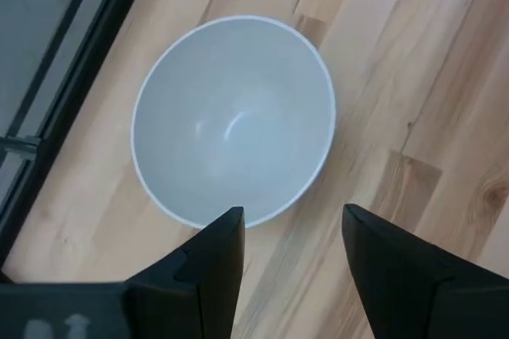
Operator: How far are the pincers' tips from the white bowl @ (235,110) in millimeters?
Robot: 188 mm
